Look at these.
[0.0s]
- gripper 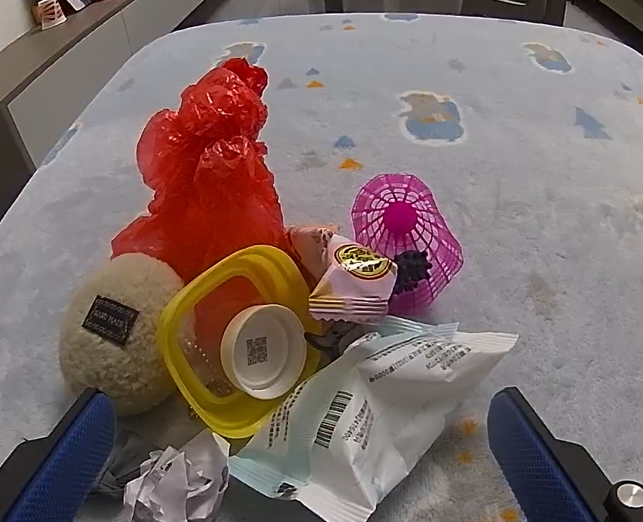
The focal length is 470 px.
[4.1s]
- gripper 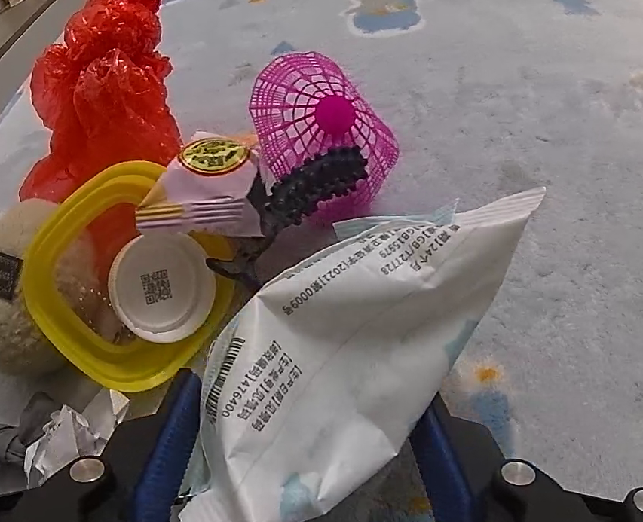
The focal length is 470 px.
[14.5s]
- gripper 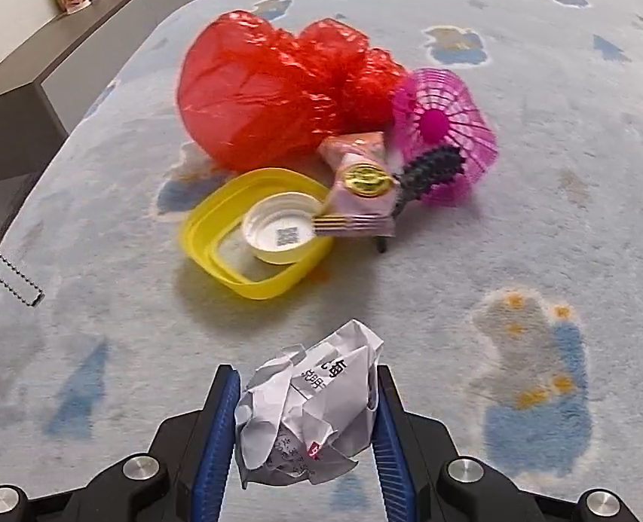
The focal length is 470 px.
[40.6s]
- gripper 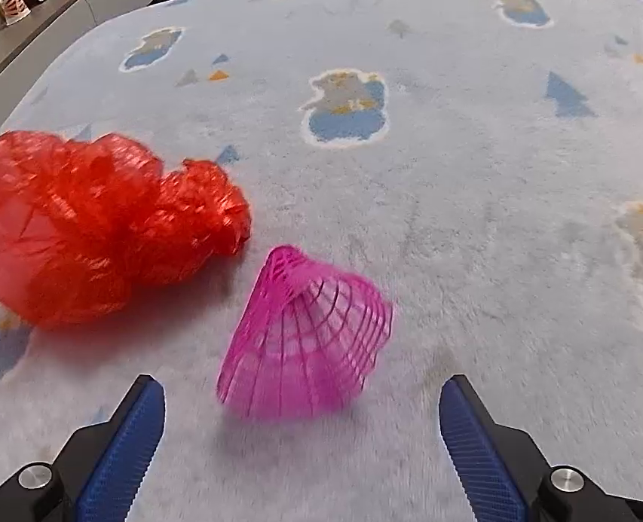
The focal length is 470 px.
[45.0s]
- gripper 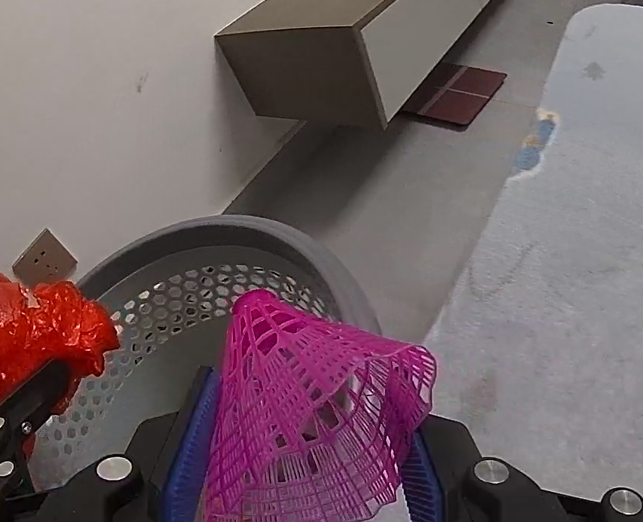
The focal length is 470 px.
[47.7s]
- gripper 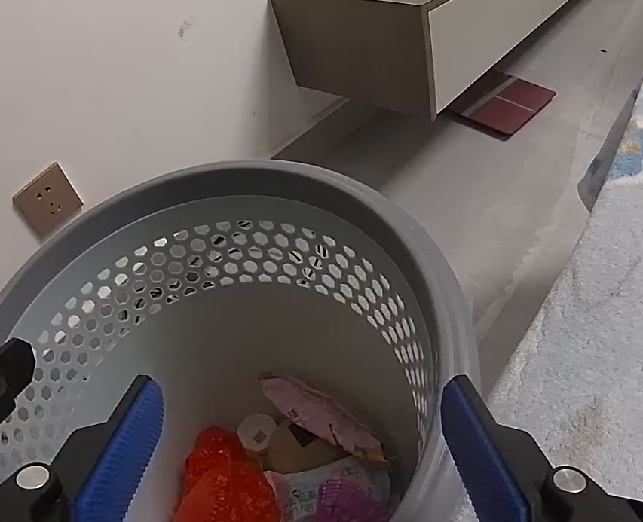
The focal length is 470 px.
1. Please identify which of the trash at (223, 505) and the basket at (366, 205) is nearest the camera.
The basket
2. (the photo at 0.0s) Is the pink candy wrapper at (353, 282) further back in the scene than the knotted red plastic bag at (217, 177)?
No
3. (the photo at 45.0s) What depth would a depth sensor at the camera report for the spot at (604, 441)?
Roughly 164 mm
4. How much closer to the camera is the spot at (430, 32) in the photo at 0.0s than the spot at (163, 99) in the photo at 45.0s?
265 mm
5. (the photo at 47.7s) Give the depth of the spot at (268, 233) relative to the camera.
Roughly 282 mm
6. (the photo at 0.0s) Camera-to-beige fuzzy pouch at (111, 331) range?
Roughly 179 mm
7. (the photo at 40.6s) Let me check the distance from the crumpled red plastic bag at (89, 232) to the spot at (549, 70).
Roughly 315 mm
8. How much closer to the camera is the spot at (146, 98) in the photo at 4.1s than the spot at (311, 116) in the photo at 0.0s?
208 mm
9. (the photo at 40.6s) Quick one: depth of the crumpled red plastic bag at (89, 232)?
Roughly 183 mm
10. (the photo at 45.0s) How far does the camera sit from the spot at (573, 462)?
Roughly 164 mm
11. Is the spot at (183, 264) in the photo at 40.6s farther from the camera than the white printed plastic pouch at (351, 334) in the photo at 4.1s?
Yes
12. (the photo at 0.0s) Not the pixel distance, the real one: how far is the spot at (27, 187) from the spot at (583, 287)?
Roughly 424 mm
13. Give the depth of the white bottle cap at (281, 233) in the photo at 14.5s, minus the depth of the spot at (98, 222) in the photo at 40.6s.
52 mm
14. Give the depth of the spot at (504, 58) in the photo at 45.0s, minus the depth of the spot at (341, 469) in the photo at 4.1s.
1068 mm
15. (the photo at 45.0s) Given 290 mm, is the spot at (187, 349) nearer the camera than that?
No
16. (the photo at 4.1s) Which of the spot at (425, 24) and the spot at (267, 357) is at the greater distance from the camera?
The spot at (425, 24)
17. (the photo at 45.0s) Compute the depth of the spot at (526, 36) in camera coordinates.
Roughly 1212 mm
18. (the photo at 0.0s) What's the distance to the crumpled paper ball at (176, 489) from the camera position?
Roughly 148 mm
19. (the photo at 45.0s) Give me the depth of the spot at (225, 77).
Roughly 863 mm
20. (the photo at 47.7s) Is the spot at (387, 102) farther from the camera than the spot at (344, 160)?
No
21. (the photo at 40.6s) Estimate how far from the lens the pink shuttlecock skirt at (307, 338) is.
Roughly 190 mm
